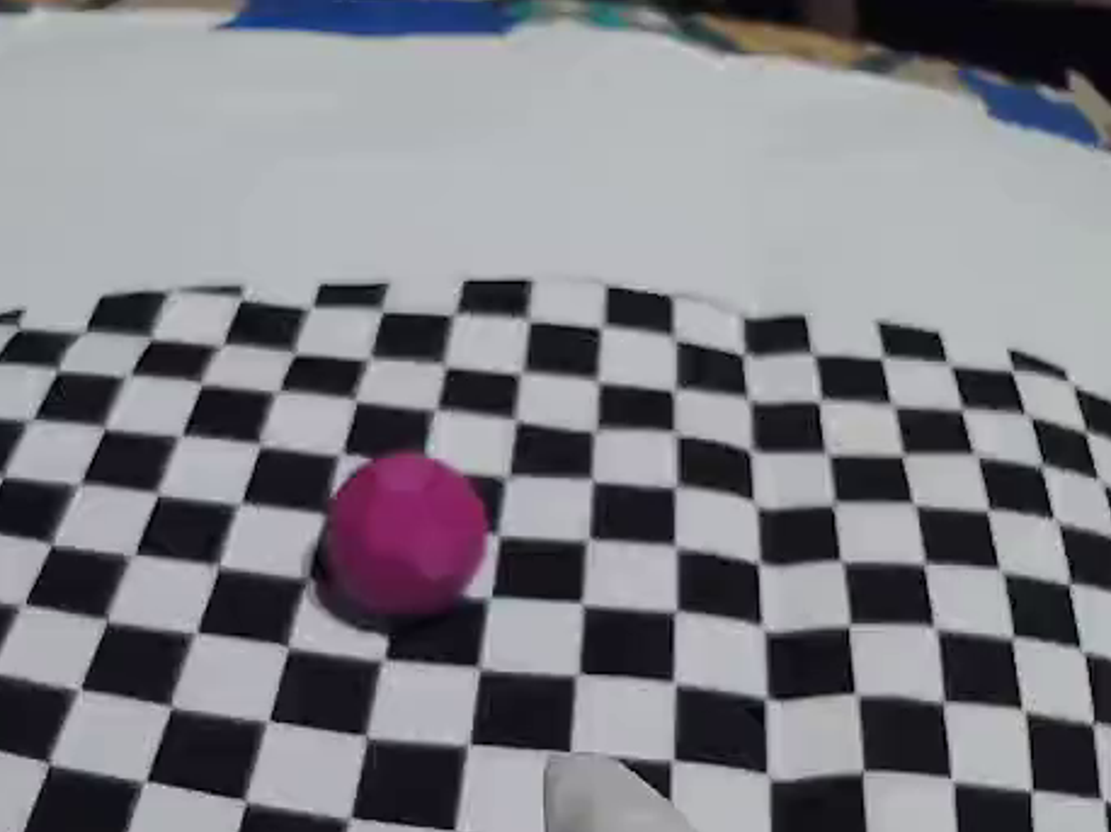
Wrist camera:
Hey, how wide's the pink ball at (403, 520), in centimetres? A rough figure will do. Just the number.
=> 3
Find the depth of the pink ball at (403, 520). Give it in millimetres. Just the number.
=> 265
